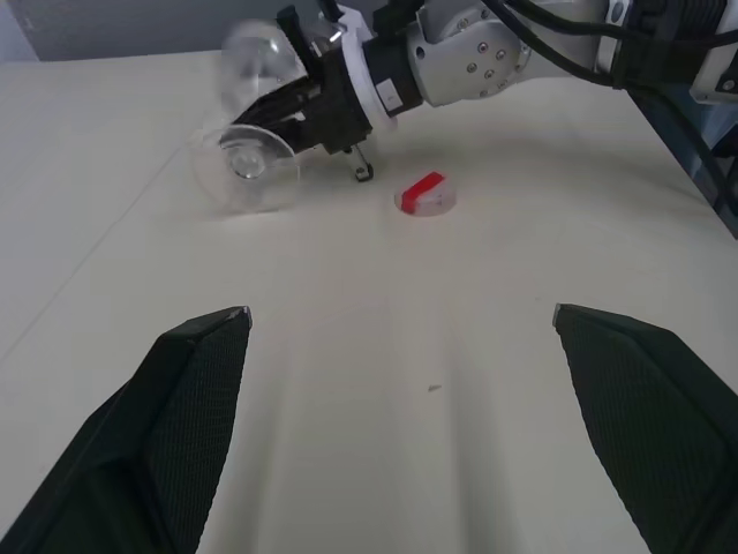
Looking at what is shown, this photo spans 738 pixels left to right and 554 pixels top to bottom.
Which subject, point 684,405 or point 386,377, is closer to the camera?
point 684,405

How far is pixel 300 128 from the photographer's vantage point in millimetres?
293

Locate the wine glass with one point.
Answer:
[245, 173]

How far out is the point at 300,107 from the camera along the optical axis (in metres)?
0.286

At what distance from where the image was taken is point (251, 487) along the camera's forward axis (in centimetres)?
18.3

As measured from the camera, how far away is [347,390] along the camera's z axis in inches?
8.33

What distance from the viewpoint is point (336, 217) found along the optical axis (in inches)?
12.11

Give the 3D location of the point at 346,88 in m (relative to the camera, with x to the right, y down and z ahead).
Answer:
(-0.015, -0.116, 0.276)

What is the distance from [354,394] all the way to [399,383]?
2.1 cm

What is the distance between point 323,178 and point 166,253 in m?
0.123

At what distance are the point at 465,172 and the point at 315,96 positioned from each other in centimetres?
12.0

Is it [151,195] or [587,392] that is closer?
[587,392]

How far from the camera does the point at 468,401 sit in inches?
7.95

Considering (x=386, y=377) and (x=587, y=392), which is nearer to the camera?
(x=587, y=392)

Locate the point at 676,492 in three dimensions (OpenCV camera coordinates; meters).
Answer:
(0.044, 0.031, 0.065)

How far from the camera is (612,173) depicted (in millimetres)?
319

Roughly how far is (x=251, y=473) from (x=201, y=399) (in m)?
0.130

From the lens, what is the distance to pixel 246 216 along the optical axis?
1.044ft
